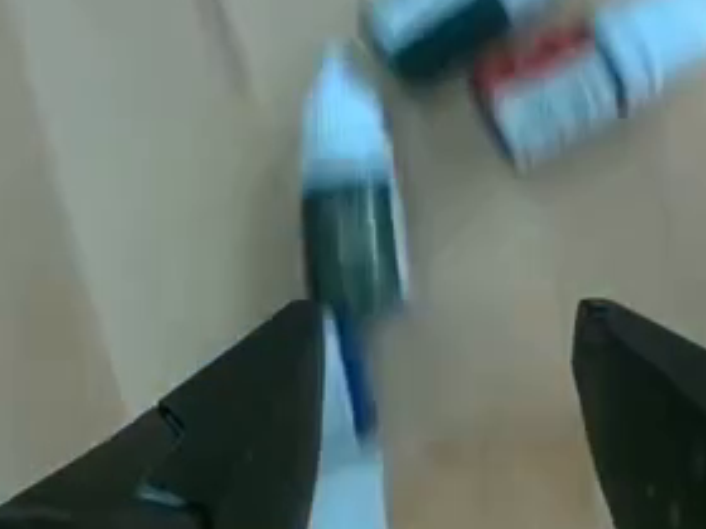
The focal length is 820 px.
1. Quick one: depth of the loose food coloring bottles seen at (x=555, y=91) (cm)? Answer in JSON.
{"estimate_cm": 13.6}
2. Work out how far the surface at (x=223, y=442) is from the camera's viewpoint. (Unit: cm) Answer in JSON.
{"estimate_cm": 6.9}
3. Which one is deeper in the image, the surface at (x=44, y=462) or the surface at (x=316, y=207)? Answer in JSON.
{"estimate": "surface at (x=44, y=462)"}
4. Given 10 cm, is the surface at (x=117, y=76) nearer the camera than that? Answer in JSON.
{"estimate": false}
